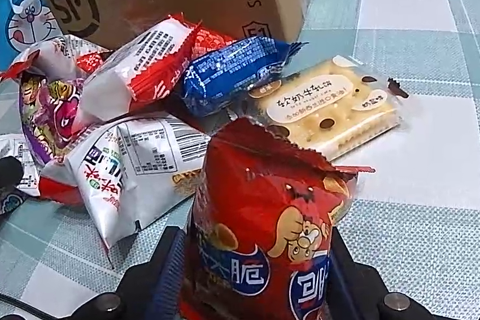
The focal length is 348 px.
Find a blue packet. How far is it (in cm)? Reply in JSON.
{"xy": [229, 74], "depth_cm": 18.9}
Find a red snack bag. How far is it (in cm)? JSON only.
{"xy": [267, 247], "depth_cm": 8.9}
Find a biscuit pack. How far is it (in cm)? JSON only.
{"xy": [324, 106], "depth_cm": 18.6}
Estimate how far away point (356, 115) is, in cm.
17.7
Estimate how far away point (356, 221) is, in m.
0.154
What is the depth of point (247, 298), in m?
0.094
